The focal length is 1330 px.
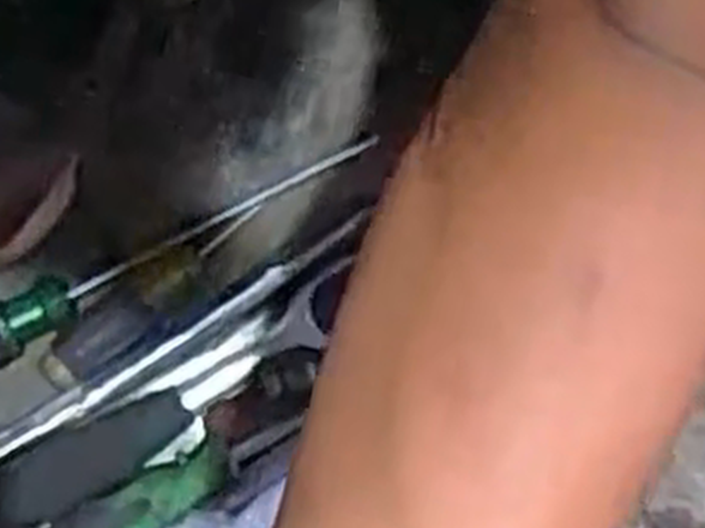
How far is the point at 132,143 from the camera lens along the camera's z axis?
71.5 cm

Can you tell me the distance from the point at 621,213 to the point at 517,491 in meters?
0.07

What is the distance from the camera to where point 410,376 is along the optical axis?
298 mm

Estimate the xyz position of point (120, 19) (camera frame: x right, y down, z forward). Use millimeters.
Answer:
(-122, -129, 706)

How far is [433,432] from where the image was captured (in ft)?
0.95

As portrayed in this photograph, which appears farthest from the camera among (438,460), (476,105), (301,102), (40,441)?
(301,102)

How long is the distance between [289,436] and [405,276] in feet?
1.17

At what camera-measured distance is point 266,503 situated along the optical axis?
2.107 ft

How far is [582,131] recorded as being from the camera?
0.31m

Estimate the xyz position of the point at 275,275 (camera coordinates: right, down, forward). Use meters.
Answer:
(-0.040, 0.006, 0.690)

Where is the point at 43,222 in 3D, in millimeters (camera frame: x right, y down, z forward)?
(-162, -22, 694)

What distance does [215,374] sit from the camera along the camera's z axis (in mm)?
678

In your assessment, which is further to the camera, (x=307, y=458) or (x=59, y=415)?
(x=59, y=415)

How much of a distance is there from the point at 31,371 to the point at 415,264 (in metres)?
0.42

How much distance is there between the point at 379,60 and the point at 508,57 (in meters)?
0.42

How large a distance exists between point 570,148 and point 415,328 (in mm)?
55

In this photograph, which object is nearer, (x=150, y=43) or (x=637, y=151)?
(x=637, y=151)

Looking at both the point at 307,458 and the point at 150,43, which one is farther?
the point at 150,43

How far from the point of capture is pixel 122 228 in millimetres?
710

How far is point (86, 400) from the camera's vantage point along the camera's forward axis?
0.67m

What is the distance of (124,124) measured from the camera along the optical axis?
712 mm

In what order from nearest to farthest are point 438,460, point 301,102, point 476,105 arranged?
point 438,460
point 476,105
point 301,102

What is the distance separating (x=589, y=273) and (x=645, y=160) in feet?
0.10
